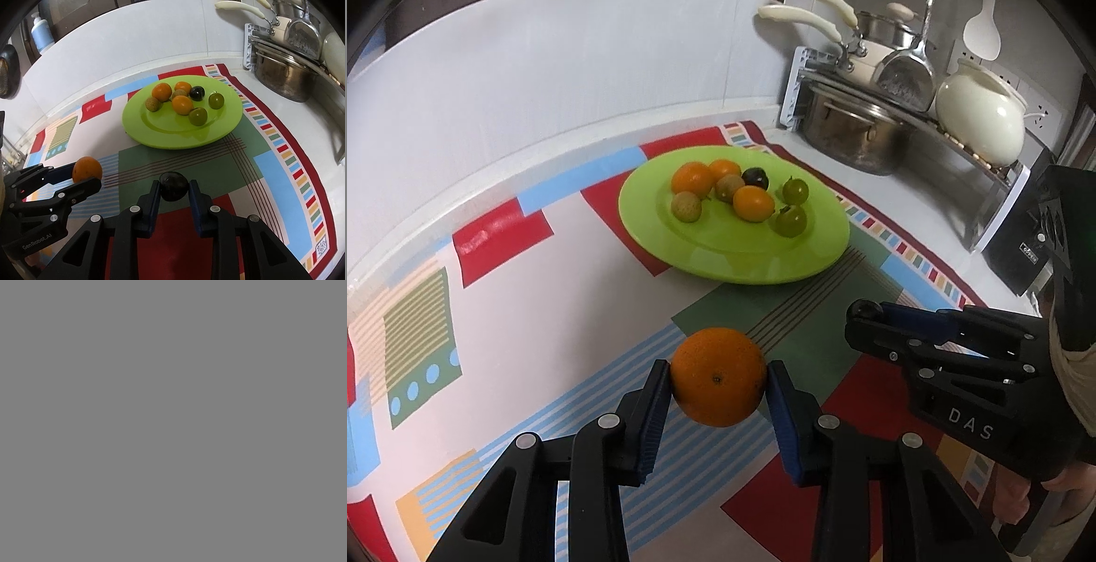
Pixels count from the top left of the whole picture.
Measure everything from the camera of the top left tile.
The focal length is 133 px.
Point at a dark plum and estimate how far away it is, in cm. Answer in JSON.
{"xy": [173, 186], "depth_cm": 11.1}
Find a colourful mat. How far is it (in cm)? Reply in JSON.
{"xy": [280, 172], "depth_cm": 13.6}
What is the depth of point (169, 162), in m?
0.175
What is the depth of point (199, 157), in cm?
17.2
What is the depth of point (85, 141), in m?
0.234
